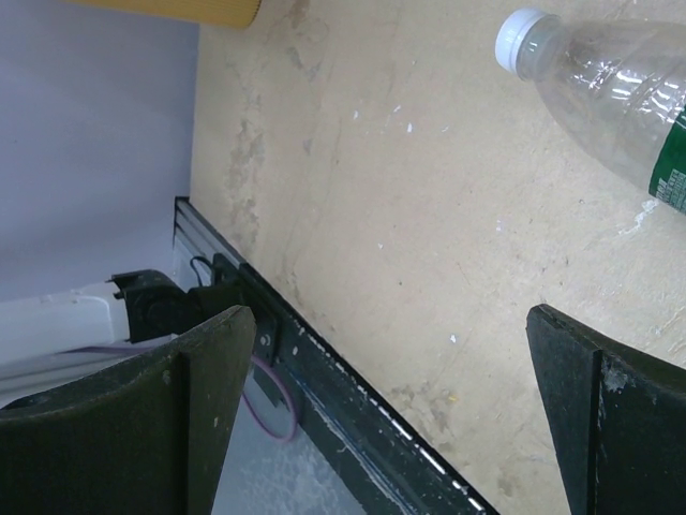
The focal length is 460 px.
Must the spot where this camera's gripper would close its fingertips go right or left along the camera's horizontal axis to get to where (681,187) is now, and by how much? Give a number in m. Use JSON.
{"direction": "right", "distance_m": 0.115}

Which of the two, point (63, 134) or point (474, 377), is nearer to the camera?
point (474, 377)

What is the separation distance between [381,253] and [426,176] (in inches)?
3.26

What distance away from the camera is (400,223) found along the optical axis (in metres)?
0.376

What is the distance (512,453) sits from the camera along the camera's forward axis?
30.2 centimetres

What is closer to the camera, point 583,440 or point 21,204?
point 583,440

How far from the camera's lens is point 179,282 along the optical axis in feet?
2.832

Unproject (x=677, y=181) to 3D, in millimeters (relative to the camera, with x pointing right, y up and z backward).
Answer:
(129, 29, -165)

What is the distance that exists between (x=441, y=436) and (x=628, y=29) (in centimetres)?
29.9

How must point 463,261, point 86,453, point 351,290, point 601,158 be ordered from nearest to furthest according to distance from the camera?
1. point 86,453
2. point 601,158
3. point 463,261
4. point 351,290

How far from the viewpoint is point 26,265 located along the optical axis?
0.749 meters

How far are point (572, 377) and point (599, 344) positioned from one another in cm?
1.3

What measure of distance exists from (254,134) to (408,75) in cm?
27.4

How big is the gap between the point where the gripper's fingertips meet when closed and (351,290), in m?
0.293

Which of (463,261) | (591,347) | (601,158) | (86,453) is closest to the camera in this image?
(86,453)

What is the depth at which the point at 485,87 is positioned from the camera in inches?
11.68

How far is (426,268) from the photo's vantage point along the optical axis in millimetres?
357

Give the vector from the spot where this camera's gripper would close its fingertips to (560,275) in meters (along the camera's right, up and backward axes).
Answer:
(0.114, 0.007, -0.114)

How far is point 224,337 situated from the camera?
128 mm

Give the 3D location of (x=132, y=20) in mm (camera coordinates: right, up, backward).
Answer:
(-292, 331, -682)

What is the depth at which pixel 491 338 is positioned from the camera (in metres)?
0.310

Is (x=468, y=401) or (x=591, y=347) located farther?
(x=468, y=401)

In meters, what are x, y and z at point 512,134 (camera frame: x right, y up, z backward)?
(0.107, 0.078, -0.283)

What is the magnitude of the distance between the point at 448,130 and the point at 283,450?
1.427ft

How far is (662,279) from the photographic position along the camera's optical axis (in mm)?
217

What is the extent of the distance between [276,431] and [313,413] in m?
0.105

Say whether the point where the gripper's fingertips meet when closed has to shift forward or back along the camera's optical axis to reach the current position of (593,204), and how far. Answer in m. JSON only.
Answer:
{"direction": "forward", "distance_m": 0.095}
